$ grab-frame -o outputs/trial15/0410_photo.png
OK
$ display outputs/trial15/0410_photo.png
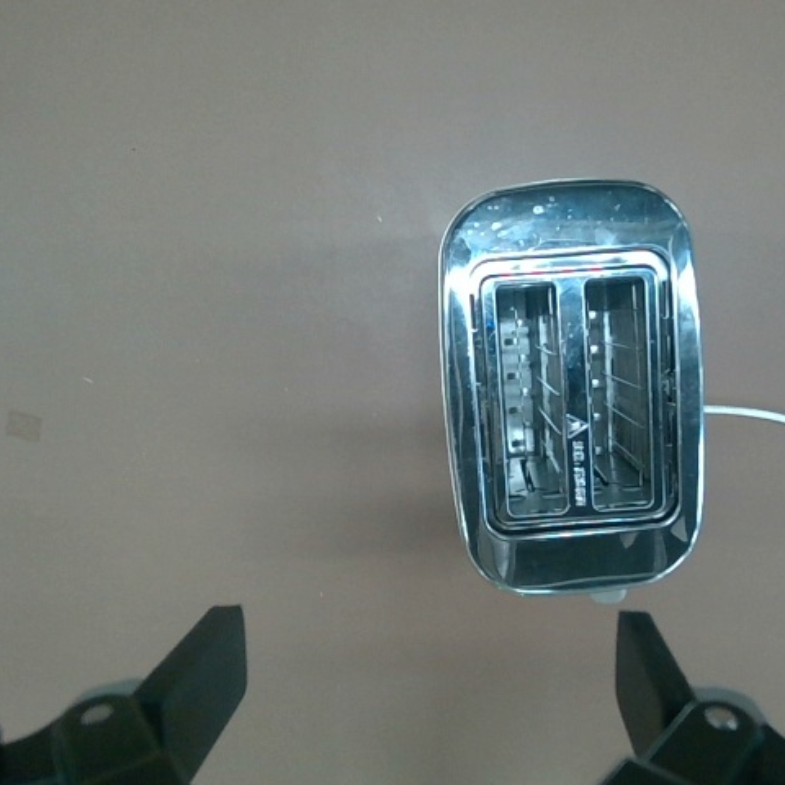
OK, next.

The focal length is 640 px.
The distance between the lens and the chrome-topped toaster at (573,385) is 375 millimeters.
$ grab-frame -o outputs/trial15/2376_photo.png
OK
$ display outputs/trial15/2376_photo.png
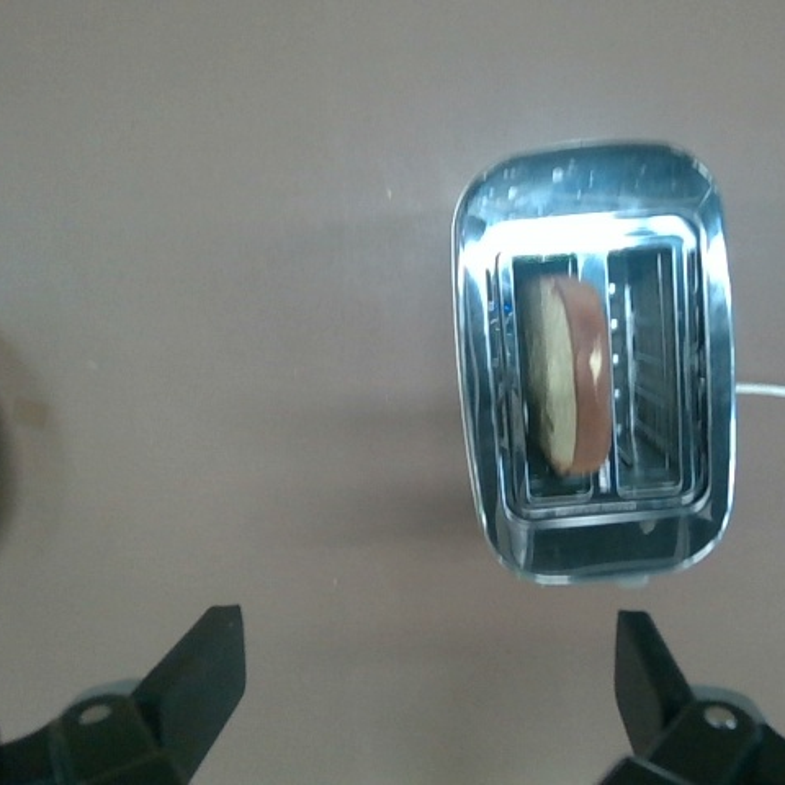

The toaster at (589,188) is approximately 156 millimeters in width.
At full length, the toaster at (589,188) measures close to 249 millimeters.
